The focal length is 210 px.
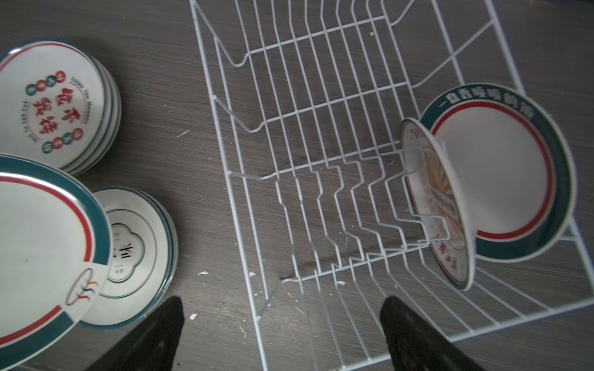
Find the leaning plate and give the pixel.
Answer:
[501,180]

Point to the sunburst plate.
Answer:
[440, 206]

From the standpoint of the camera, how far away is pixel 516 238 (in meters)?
0.194

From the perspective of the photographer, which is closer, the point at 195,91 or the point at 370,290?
the point at 370,290

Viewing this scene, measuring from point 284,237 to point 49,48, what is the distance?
18.16 inches

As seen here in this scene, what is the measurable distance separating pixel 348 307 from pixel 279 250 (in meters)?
0.129

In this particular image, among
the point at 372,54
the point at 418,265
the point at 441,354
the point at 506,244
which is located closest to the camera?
the point at 441,354

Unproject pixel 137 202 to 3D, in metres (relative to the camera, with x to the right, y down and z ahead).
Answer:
(-0.214, 0.020, 0.300)

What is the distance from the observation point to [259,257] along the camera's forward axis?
0.322 m

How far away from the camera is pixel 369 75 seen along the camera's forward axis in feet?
1.107

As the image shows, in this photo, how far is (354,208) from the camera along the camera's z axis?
32.2 centimetres

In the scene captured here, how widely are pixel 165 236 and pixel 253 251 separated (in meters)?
0.128

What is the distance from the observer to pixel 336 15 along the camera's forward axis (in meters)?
0.350

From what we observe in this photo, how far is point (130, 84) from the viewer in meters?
0.365

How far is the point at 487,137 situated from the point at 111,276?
1.620 feet

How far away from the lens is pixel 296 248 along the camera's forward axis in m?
0.323

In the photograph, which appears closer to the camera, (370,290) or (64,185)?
(64,185)

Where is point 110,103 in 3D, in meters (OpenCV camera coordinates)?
(-0.266, -0.120, 0.316)

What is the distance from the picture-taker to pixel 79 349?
326mm
